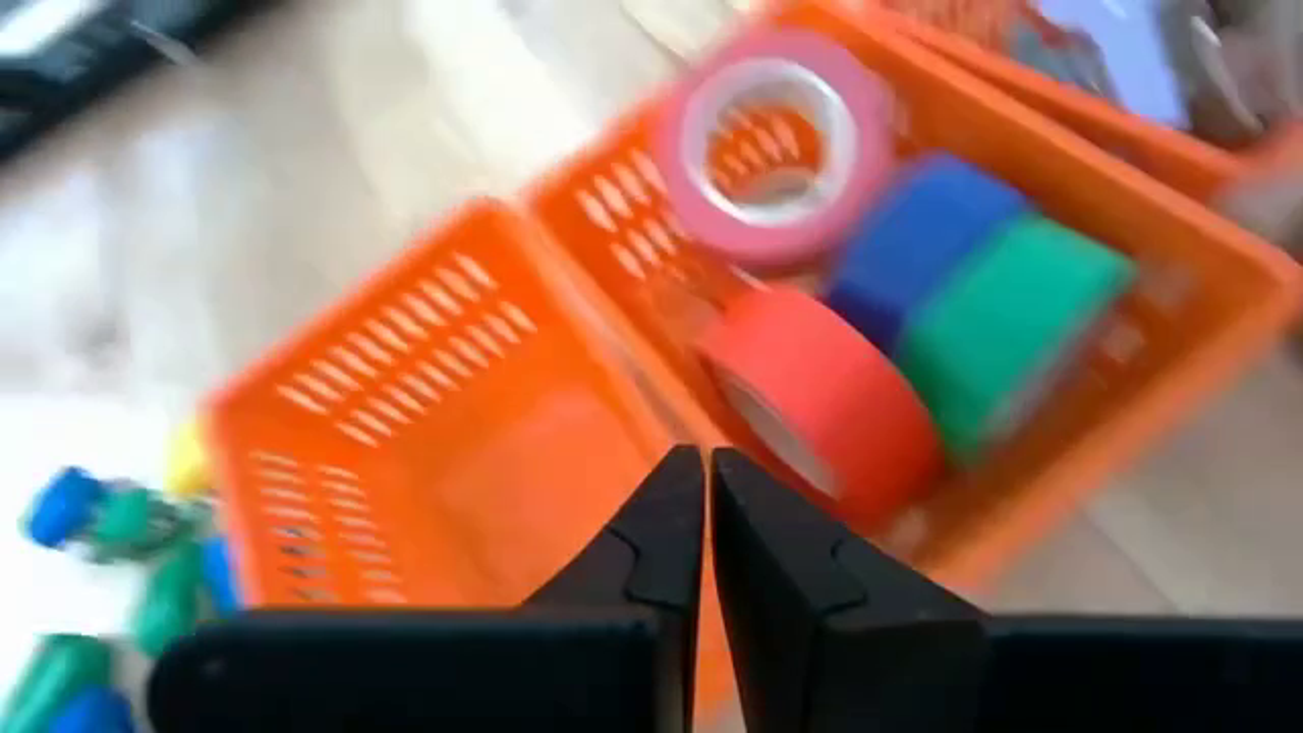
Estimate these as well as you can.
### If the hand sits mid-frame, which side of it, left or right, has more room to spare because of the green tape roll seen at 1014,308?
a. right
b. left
b

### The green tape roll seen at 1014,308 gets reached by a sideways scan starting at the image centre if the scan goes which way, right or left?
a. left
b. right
b

